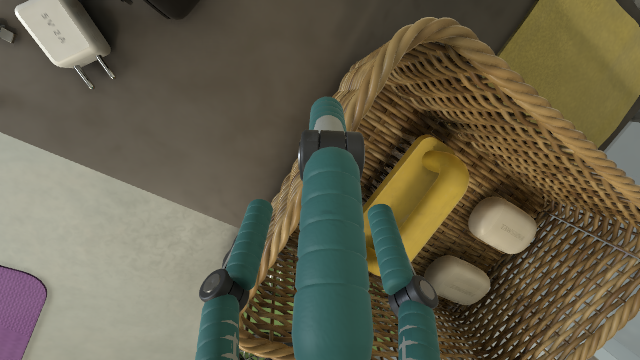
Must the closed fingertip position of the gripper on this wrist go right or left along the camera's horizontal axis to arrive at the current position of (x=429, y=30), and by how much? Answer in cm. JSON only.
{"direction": "right", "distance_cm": 5.3}

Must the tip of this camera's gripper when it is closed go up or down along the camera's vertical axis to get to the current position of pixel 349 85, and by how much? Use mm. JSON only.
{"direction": "up", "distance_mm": 77}

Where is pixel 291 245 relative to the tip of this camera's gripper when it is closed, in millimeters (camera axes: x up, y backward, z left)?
(-69, -177, 34)

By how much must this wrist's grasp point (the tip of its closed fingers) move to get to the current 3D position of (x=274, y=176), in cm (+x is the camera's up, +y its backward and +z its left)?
(1.0, -15.2, 4.9)

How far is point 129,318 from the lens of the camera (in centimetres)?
89.2

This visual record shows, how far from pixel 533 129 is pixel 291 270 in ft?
0.789

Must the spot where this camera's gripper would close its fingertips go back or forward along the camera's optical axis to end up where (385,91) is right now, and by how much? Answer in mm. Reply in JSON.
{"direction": "forward", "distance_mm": 133}

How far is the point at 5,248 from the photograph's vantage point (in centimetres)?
74.6

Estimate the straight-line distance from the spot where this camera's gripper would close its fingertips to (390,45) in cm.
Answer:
8.2

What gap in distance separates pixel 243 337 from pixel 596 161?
271 mm

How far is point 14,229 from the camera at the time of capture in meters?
0.734

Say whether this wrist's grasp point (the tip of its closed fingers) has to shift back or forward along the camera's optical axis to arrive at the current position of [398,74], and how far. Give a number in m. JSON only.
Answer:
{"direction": "forward", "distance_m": 0.095}

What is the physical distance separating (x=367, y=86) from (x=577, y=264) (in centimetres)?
34.6

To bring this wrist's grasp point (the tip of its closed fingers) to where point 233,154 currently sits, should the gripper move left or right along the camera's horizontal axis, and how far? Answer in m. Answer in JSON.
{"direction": "left", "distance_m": 0.088}

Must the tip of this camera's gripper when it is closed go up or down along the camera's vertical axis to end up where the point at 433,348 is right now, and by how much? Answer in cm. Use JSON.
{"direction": "down", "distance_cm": 5.0}

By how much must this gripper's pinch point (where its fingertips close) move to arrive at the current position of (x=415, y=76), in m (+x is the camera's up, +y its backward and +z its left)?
(0.088, -0.079, -0.074)

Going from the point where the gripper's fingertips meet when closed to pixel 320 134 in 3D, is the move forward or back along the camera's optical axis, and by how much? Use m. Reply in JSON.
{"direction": "back", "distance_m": 0.064}

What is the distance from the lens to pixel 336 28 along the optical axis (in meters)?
0.245

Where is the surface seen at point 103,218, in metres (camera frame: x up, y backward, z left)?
(-0.111, -0.767, 0.624)

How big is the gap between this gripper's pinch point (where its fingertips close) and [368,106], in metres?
0.054
